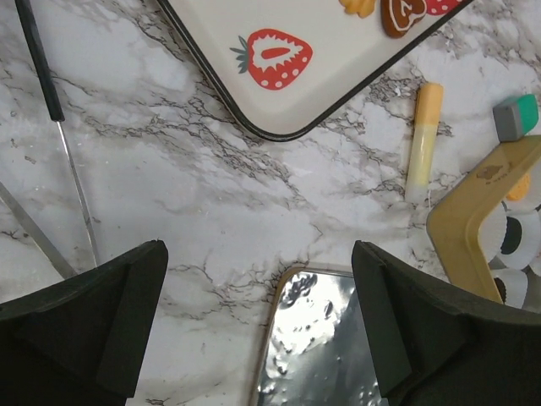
**How far do I need to slide sideways to line up with the tan cookie at (401, 14) (centimeters)? Roughly is fine. Tell me briefly.**
Best guess: 12 centimetres to the right.

**Is the gripper going to be short of the tan cookie at (401, 14) even after moving 54 centimetres in the direction it points? Return a boolean.**
False

**Please find the distance between the yellow tube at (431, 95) and the gripper's fingertips. Use centimeters. Roughly is fine. Tell me briefly.**
27 centimetres.

